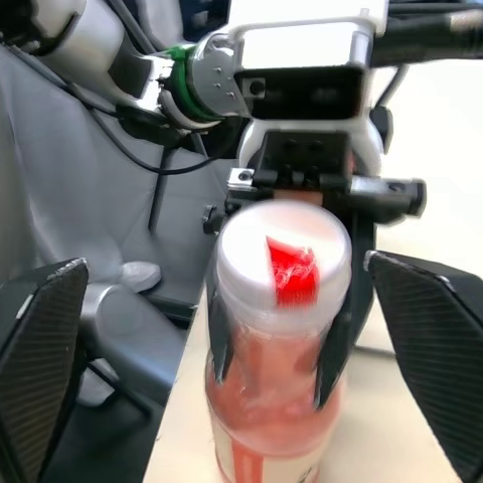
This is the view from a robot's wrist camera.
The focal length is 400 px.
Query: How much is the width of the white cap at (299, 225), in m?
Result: About 0.035 m.
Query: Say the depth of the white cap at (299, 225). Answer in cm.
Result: It's roughly 11.3 cm from the lens.
